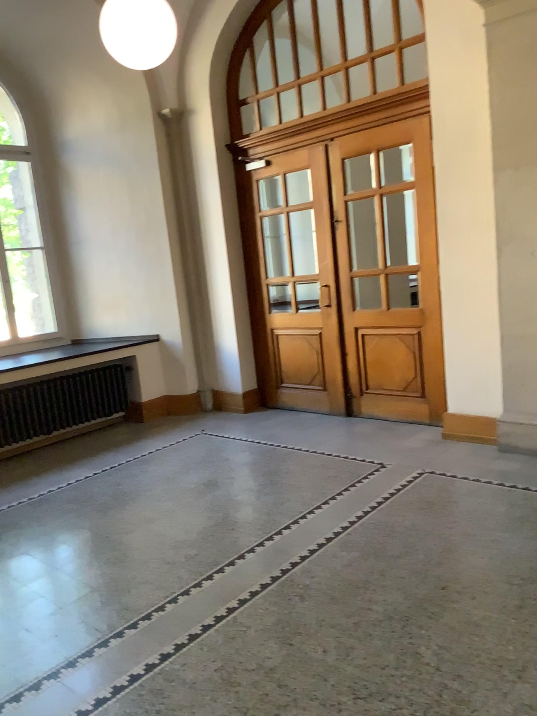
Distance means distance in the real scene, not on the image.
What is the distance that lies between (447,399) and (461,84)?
7.96 feet

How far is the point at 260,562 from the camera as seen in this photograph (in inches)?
126

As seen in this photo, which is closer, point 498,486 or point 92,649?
point 92,649

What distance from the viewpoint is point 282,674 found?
2334 mm

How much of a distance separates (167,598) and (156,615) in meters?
0.14

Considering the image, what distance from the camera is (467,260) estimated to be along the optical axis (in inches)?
181

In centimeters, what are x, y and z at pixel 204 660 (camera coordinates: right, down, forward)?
(-26, 128, 246)

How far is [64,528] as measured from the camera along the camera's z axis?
12.8 feet

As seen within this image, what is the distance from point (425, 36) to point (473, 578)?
155 inches

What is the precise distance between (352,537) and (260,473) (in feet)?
4.29

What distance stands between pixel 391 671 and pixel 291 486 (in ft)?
6.51

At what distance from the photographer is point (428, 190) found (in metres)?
4.90

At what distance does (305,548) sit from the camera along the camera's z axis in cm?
332

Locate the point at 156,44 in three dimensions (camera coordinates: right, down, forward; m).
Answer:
(-0.72, -1.99, 3.88)

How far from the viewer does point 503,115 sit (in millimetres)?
4137

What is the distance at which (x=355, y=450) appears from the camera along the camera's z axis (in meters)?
4.84

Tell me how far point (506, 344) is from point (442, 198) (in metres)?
1.24

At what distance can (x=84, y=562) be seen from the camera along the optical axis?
3.40m

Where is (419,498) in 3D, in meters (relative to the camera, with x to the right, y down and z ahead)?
(0.98, 0.95, 3.81)
